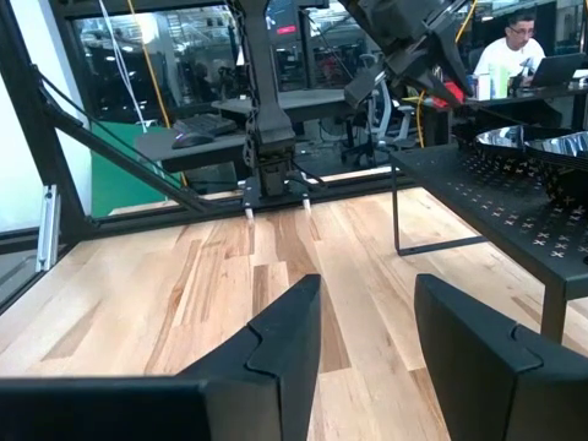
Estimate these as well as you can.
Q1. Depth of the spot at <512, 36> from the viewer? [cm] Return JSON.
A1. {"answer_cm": 240.5}

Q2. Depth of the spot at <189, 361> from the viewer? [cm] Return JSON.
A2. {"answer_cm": 38.2}

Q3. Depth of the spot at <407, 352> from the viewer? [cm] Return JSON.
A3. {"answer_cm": 34.1}

